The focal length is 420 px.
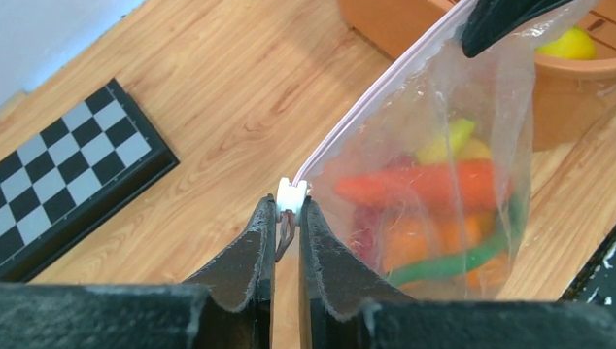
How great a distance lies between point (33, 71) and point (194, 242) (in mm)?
421

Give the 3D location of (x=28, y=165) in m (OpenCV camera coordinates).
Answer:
(-0.356, -0.011, 0.518)

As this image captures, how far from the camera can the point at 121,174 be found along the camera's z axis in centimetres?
48.8

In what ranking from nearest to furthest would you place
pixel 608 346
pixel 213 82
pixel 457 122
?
pixel 608 346 → pixel 457 122 → pixel 213 82

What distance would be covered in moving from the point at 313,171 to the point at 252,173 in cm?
34.7

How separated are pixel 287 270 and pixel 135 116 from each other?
0.28 m

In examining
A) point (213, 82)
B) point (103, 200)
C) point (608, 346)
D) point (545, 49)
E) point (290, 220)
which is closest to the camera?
point (608, 346)

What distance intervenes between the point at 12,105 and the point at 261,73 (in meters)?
0.41

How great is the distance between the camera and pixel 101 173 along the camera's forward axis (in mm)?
493

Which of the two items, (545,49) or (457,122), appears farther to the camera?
(545,49)

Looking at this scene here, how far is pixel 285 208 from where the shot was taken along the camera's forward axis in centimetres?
13.7

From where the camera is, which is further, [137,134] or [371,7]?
[137,134]

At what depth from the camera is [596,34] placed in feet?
1.55

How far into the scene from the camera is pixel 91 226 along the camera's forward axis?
0.50m

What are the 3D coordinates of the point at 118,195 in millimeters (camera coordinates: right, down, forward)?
(-227, 25, 494)

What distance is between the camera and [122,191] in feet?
1.63

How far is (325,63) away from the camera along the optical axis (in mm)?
551

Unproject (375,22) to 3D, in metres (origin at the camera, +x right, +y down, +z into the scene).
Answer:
(0.078, -0.175, 0.480)

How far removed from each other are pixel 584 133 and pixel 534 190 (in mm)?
79

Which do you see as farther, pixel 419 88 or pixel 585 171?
pixel 585 171

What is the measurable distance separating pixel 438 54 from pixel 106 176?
0.43 meters

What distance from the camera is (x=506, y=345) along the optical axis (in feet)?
0.11

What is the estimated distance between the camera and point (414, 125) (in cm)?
19.1
